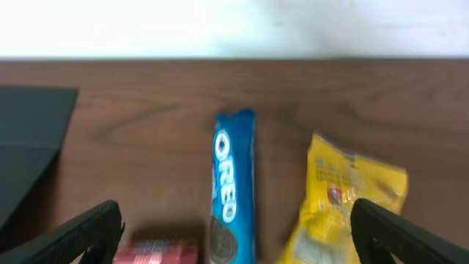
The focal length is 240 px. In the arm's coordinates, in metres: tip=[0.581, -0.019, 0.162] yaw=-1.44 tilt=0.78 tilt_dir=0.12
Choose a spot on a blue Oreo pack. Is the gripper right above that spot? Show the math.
Blue Oreo pack: pixel (233, 224)
Where the gripper would land: (231, 218)
Gap right in the picture ≈ 0.001 m
Gap up in the picture ≈ -0.004 m
Picture right, in the arm's axes = (cos(yaw), sin(yaw)) = (cos(-1.44), sin(-1.44)) = (0.130, -0.991)
Picture up, in the arm's axes = (-sin(yaw), cos(yaw)) = (0.991, 0.130)
Move = gap right × picture right + gap up × picture up = 0.001 × (0.130, -0.991) + (-0.004) × (0.991, 0.130) = (-0.004, -0.002) m
Target = tip + move = (0.581, -0.019) + (-0.004, -0.002) = (0.577, -0.021) m
Length of the move = √((-0.004)² + (-0.002)²) = 0.004 m
Lined up (within 0.02 m)? 0.004 < 0.02, so yes
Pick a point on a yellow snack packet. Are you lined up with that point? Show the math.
Yellow snack packet: pixel (349, 177)
Where the gripper would land: (231, 218)
Gap right in the picture ≈ 0.119 m
Gap up in the picture ≈ 0.040 m
Picture right, in the arm's axes = (cos(yaw), sin(yaw)) = (cos(-1.44), sin(-1.44)) = (0.130, -0.991)
Picture up, in the arm's axes = (-sin(yaw), cos(yaw)) = (0.991, 0.130)
Move = gap right × picture right + gap up × picture up = 0.119 × (0.130, -0.991) + 0.040 × (0.991, 0.130) = (0.055, -0.113) m
Target = tip + move = (0.581, -0.019) + (0.055, -0.113) = (0.636, -0.132) m
Length of the move = √(0.055² + (-0.113)²) = 0.126 m
Lined up (within 0.02 m)? 0.126 ≥ 0.02, so no
